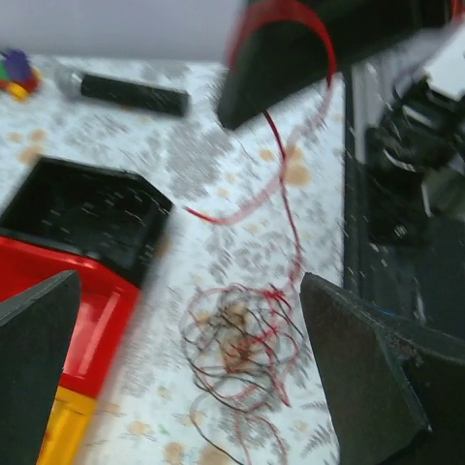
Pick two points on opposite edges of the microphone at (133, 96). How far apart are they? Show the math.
Physical size ≈ 22.6 cm
Opposite edges: (55, 79), (187, 108)
Size in pixels = √((187 − 55)² + (108 − 79)²) = 135 px
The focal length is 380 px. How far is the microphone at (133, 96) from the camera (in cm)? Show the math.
Distance from the camera = focal length × physical size / size in pixels = 380 × 22.6 / 135 = 63.6 cm
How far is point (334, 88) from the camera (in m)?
0.62
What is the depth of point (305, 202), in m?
0.51
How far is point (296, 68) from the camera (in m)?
0.15
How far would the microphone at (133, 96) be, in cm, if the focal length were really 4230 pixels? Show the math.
Distance from the camera = focal length × physical size / size in pixels = 4230 × 22.6 / 135 = 708.1 cm
